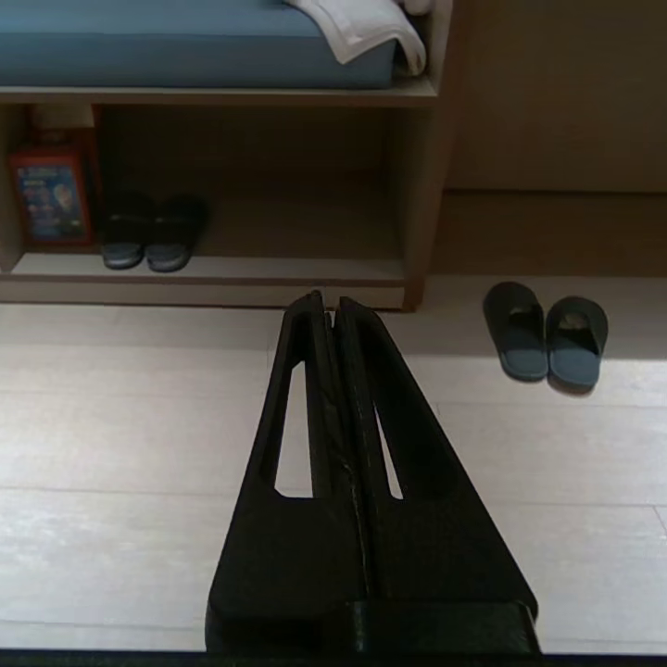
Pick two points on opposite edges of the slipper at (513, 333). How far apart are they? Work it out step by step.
Actual size ≈ 10.2 cm
Edge pixels: (493, 339), (544, 325)
Size in pixels = √((544 − 493)² + (339 − 325)²) = 53 px
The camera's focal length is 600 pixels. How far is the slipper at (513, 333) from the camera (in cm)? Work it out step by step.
Distance from the camera = focal length × actual size ÷ size in pixels = 600 × 10.2 ÷ 53 = 115.5 cm
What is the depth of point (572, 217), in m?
1.488
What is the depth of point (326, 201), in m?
1.390
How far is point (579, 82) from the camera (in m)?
1.405
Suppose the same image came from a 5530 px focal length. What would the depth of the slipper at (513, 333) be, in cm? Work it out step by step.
Distance from the camera = focal length × actual size ÷ size in pixels = 5530 × 10.2 ÷ 53 = 1064.3 cm
